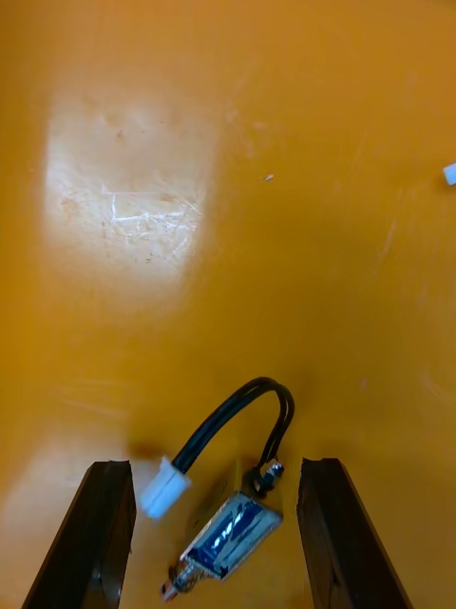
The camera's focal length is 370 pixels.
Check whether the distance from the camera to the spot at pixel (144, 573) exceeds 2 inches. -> Yes.
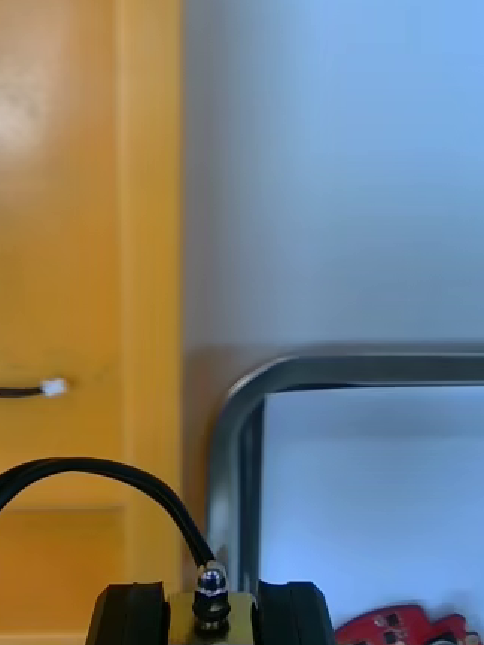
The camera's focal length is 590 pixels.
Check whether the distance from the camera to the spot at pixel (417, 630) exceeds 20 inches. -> No.
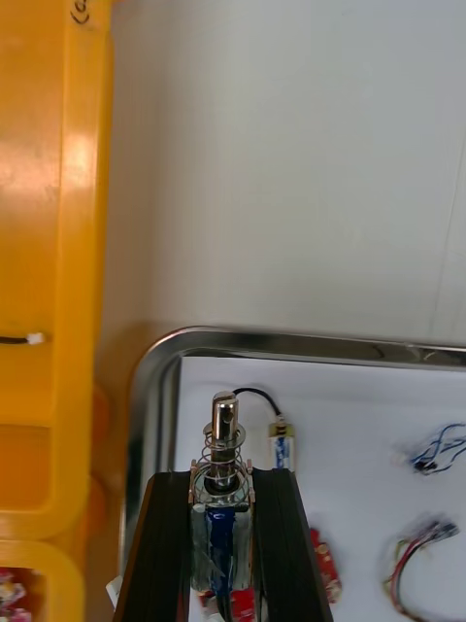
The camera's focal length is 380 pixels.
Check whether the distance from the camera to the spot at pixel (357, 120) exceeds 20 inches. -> No.
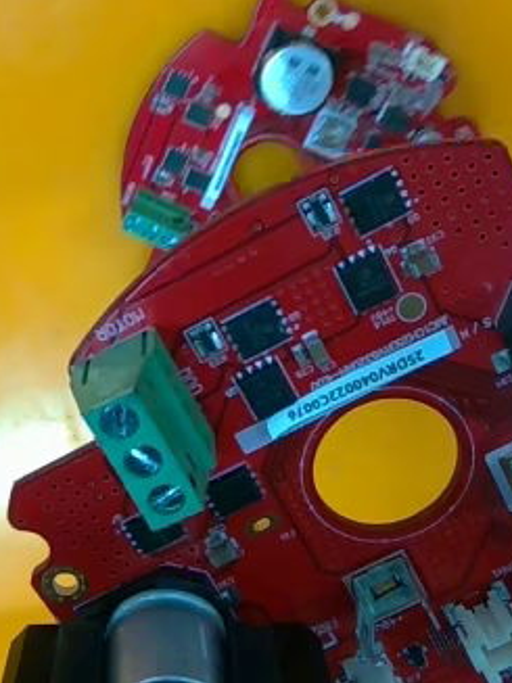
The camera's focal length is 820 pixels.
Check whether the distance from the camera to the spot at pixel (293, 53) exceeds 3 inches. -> Yes.
